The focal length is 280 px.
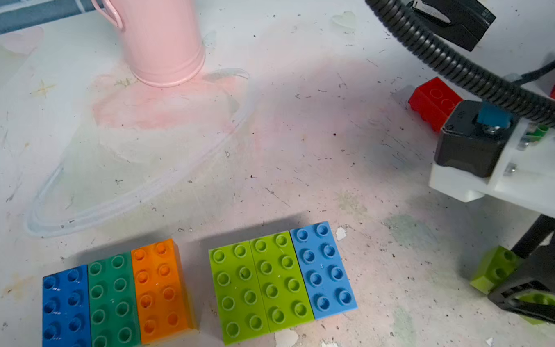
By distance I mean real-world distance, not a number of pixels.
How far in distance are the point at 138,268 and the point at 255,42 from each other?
0.295m

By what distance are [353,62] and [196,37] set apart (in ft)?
0.624

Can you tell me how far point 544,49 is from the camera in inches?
15.48

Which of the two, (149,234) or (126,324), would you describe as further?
(149,234)

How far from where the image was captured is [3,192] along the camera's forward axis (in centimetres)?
25.5

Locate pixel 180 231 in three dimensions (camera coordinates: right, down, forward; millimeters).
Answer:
(-90, 51, 246)

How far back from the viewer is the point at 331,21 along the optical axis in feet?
1.310

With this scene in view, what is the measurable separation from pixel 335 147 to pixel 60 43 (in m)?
0.373

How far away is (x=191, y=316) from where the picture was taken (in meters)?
0.194

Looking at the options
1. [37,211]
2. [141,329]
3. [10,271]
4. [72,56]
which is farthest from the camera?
[72,56]

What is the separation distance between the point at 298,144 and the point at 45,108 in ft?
0.953

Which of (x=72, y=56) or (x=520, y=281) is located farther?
(x=72, y=56)

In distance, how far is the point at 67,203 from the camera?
0.252 metres

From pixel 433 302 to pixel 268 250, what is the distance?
146 millimetres

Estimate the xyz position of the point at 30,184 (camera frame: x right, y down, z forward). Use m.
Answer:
(-0.248, 0.011, 0.260)

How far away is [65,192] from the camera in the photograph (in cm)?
25.7

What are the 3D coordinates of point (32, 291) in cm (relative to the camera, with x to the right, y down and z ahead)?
(-21.0, 9.4, 21.3)

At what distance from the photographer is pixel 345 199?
0.270m

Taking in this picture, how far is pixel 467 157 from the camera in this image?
0.163 m

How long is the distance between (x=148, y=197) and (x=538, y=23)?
1.773 feet

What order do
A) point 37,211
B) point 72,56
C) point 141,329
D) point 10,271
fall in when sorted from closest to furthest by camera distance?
point 141,329 → point 10,271 → point 37,211 → point 72,56

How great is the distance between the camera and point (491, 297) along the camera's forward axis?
228mm

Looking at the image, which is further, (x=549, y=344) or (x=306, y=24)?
(x=306, y=24)
